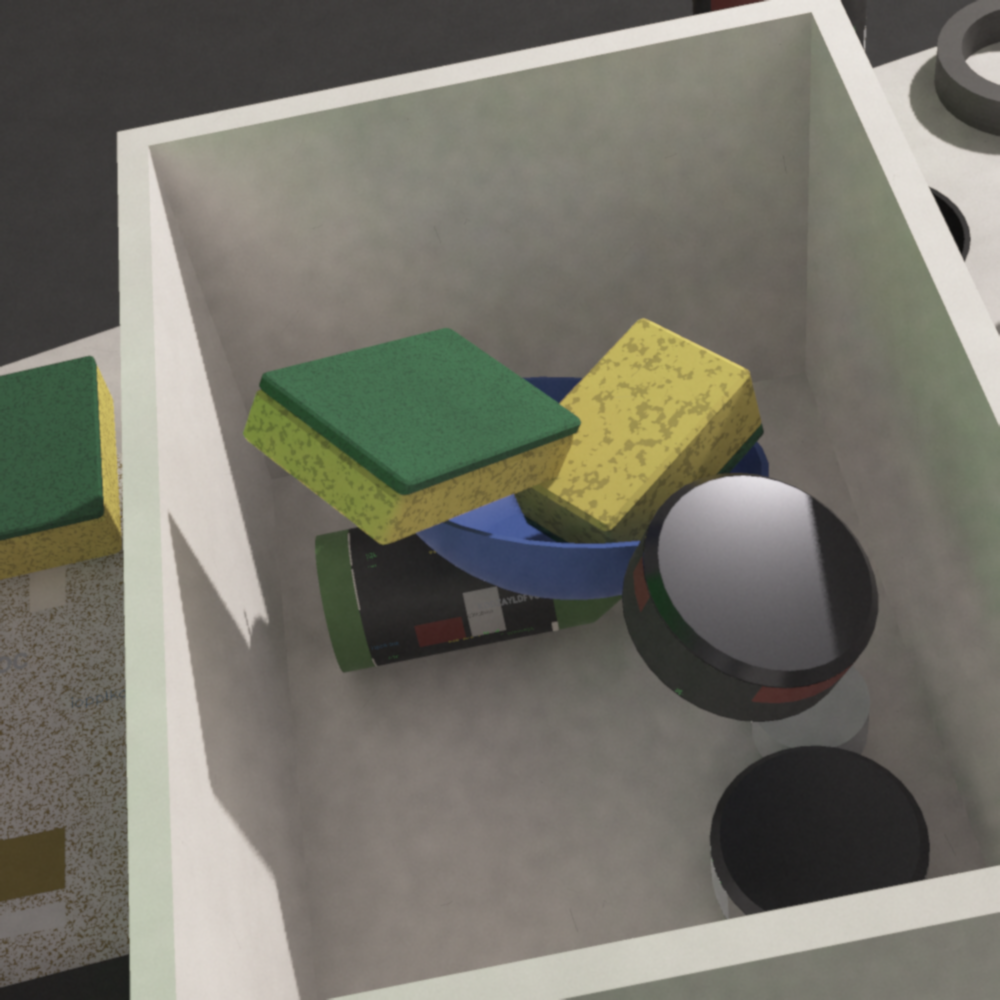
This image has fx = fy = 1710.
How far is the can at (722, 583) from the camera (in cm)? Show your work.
Actual size ~ 8.3 cm
Edge pixels: (642, 538), (857, 658)
Apparent size = sqrt((857 - 642)**2 + (658 - 538)**2) = 246 px
Distance from the camera = focal length * actual size / apparent size = 1710 * 8.3 / 246 = 57.7 cm
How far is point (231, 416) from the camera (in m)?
0.77
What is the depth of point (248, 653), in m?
0.69
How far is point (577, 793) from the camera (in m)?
0.73
